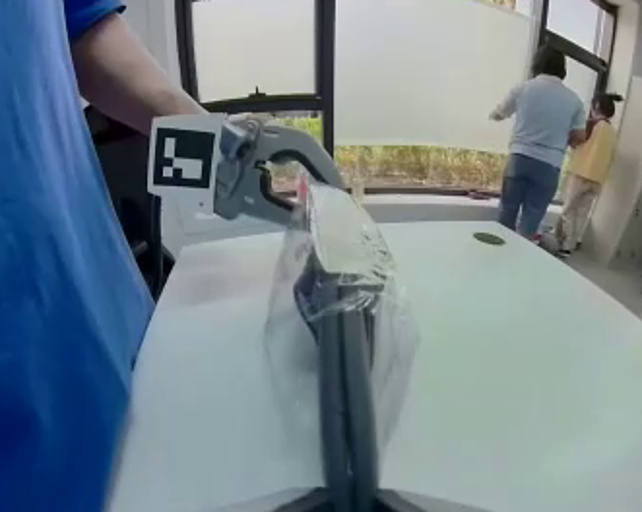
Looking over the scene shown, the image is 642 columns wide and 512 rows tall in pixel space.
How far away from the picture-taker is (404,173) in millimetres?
2459

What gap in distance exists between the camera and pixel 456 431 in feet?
0.541

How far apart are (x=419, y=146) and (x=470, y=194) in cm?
65.1

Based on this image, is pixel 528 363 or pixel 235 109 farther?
pixel 235 109

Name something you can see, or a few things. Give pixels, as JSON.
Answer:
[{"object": "footwear", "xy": [348, 375]}, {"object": "windows", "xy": [439, 61]}]

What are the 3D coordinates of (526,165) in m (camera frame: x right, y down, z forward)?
(1.366, -0.701, 1.782)

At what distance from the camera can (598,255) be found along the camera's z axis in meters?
2.278

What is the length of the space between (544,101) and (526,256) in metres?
1.905

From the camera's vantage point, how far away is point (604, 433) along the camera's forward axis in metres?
0.140

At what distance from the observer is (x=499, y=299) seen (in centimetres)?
31.4

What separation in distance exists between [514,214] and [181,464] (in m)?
2.482

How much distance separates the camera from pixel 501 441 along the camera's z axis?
15.3 cm

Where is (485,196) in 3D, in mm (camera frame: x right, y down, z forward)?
(1490, -616, 2534)

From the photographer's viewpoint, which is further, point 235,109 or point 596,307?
point 235,109

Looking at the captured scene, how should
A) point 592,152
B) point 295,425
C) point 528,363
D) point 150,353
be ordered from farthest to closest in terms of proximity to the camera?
point 592,152, point 150,353, point 528,363, point 295,425

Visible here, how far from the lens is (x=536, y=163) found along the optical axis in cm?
173.6

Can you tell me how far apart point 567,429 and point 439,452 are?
0.114m

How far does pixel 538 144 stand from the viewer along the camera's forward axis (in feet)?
5.585
